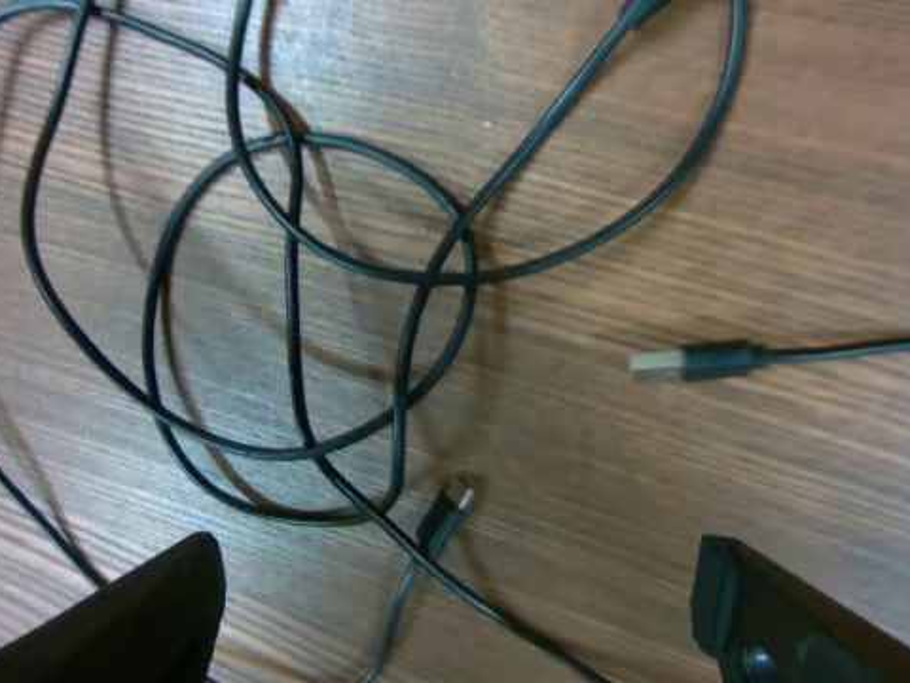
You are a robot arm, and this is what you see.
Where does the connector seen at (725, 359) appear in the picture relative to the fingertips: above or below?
Above

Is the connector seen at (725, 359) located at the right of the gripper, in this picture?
Yes

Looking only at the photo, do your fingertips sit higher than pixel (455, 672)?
Yes

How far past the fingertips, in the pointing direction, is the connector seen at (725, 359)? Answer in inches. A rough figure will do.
Around 3 in

